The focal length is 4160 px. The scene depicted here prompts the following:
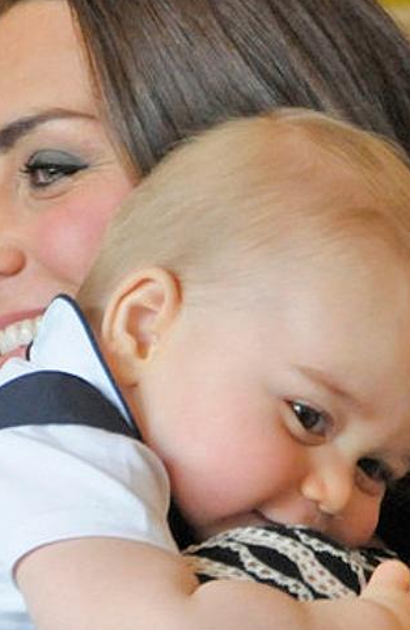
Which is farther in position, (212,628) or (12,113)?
(12,113)

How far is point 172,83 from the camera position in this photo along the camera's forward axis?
9.45ft

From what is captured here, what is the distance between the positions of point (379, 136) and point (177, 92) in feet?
0.47

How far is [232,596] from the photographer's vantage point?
213 centimetres

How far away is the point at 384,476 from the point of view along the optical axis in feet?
8.58

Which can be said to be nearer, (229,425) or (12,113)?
(229,425)

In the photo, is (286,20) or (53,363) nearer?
(53,363)

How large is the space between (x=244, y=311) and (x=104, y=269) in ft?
0.61

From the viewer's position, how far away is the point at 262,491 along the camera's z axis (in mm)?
2441

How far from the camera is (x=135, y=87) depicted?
288 centimetres

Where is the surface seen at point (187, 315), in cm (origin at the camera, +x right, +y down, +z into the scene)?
(-1, 0, 247)

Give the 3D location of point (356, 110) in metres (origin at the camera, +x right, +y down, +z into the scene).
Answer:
(0.11, -0.14, 2.92)

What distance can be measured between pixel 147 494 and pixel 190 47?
2.30 feet

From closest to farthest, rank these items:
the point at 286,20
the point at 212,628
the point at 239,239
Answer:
the point at 212,628 → the point at 239,239 → the point at 286,20

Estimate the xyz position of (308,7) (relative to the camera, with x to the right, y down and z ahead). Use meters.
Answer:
(0.07, -0.22, 2.94)

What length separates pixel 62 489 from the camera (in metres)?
2.21

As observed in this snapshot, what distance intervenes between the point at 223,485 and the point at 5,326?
0.56 metres

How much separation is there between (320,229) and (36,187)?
0.54m

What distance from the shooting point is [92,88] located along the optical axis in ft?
9.56

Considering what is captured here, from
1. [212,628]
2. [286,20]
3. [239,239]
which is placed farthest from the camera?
[286,20]

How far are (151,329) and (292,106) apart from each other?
405mm

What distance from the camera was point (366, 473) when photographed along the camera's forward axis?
8.51ft

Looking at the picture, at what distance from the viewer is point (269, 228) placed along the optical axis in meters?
2.47
